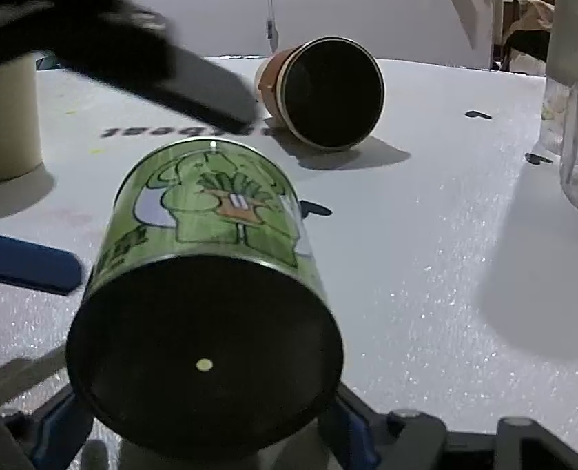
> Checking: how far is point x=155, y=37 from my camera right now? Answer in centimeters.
9.7
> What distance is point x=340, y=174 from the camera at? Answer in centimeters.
33.5
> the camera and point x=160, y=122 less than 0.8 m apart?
yes
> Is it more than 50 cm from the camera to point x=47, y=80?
yes
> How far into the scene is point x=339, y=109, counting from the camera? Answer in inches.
14.4
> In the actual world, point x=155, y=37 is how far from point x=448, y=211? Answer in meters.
0.227
